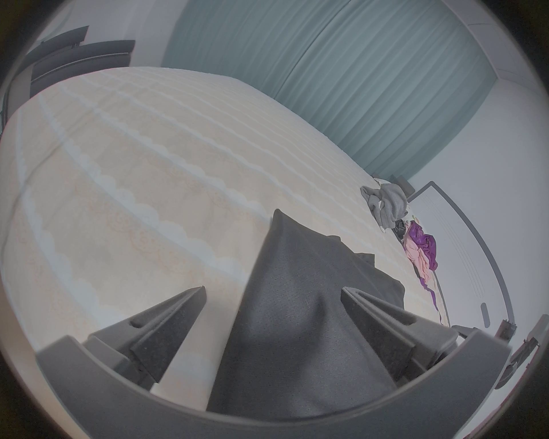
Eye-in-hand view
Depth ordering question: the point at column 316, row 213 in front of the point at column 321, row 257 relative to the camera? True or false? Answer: false
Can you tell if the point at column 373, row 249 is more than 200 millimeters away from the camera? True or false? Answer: true
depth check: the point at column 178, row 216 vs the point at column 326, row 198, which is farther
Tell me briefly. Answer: The point at column 326, row 198 is the farther one.
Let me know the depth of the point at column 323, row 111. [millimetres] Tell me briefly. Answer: 1183 millimeters.
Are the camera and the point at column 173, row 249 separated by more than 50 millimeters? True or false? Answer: true
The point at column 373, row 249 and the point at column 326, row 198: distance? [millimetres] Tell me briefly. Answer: They're about 159 millimeters apart.
